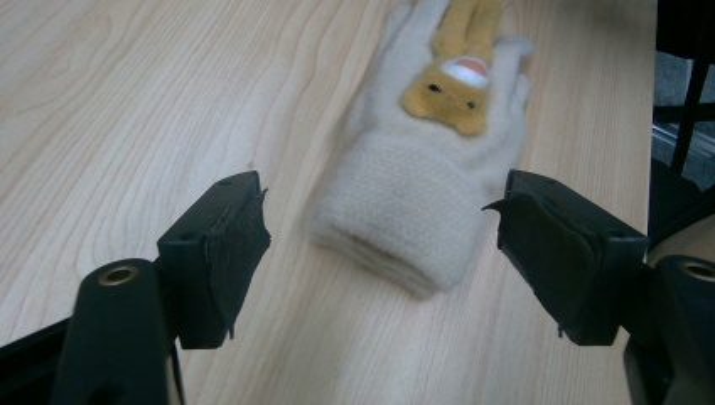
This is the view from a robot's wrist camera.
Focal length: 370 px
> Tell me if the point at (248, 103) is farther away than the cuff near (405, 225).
yes
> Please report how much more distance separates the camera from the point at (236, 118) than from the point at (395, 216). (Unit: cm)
3.6 centimetres
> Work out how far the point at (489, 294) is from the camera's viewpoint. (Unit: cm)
19.3 centimetres
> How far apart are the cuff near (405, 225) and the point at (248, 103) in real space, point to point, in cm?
11.7 centimetres
